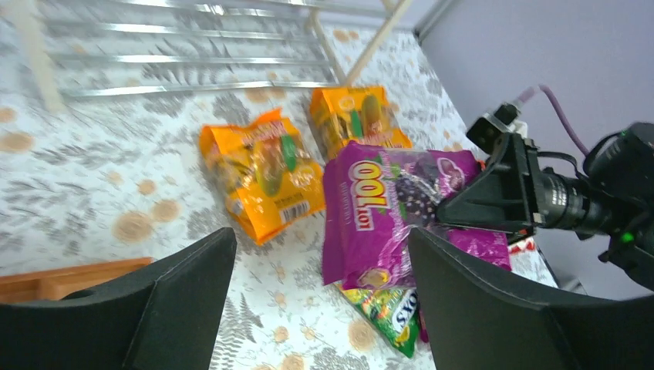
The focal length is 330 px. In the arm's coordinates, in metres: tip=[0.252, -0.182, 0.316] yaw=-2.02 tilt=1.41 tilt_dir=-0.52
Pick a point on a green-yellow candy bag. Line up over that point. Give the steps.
Green-yellow candy bag: pixel (387, 306)
Where the gripper would land: (215, 319)
Error right in the picture ~ 0.227 m
Error up in the picture ~ 0.029 m
Picture right, in the arm's axes = (cos(yaw), sin(yaw)) = (cos(-2.02), sin(-2.02)) = (-0.434, -0.901)
Picture up, in the arm's axes = (-sin(yaw), cos(yaw)) = (0.901, -0.434)
Move = error right * picture right + error up * picture up = 0.227 * (-0.434, -0.901) + 0.029 * (0.901, -0.434) = (-0.072, -0.217) m
Goal = tip + move = (0.252, -0.182) + (-0.072, -0.217) = (0.180, -0.399) m
Length of the move = sqrt((-0.072)**2 + (-0.217)**2) = 0.229 m
Lined up to begin with (within 0.02 m)? 0.229 >= 0.02, so no
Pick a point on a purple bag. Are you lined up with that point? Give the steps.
Purple bag: pixel (387, 185)
Where the gripper would land: (215, 319)
Error right in the picture ~ 0.102 m
Error up in the picture ~ 0.094 m
Picture right, in the arm's axes = (cos(yaw), sin(yaw)) = (cos(-2.02), sin(-2.02)) = (-0.434, -0.901)
Picture up, in the arm's axes = (-sin(yaw), cos(yaw)) = (0.901, -0.434)
Move = error right * picture right + error up * picture up = 0.102 * (-0.434, -0.901) + 0.094 * (0.901, -0.434) = (0.040, -0.133) m
Goal = tip + move = (0.252, -0.182) + (0.040, -0.133) = (0.292, -0.315) m
Length of the move = sqrt(0.040**2 + (-0.133)**2) = 0.139 m
Lined up (within 0.02 m)? 0.139 >= 0.02, so no
